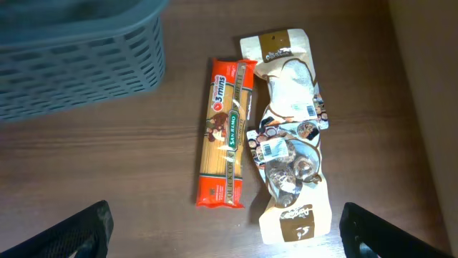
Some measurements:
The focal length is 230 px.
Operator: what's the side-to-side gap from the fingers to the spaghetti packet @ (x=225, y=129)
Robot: 5 millimeters to the left.
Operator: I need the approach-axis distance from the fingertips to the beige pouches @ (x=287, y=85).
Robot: 411 millimeters.
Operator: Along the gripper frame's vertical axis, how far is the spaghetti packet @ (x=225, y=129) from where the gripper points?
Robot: 116 millimeters down.
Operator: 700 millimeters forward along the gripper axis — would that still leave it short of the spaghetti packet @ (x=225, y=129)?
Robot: Nope.
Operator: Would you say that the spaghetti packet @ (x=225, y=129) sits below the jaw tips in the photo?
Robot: Nope.
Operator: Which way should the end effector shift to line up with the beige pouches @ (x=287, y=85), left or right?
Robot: Right.
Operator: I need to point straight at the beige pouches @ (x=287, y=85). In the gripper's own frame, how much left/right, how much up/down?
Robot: 124 millimeters to the right; 50 millimeters down.
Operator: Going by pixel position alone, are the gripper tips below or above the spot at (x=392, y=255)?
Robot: Above.
